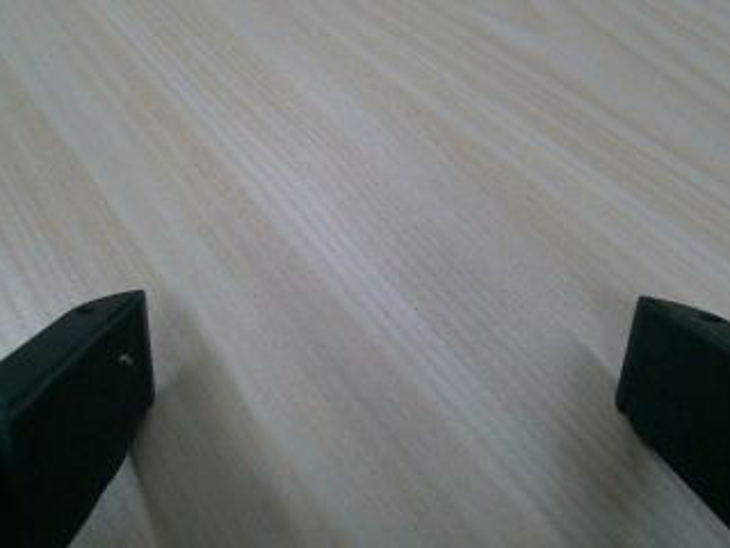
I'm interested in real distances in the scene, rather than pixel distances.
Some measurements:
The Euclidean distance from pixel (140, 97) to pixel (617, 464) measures 14 cm.
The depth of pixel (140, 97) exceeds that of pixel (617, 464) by 4 cm.
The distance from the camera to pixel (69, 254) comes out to 11 cm.
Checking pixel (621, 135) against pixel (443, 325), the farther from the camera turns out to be pixel (621, 135).
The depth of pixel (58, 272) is 11 cm.
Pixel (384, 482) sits 9 cm from the camera.
